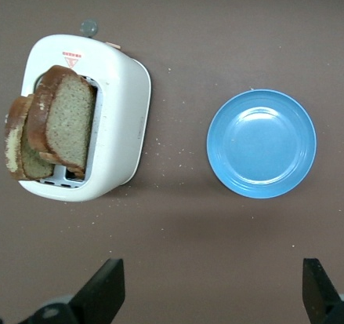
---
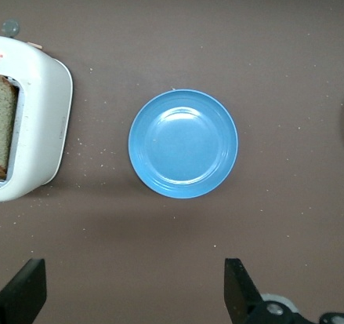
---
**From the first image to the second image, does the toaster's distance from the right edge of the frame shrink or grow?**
grow

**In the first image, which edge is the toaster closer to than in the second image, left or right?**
right

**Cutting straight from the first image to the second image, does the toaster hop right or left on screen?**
left

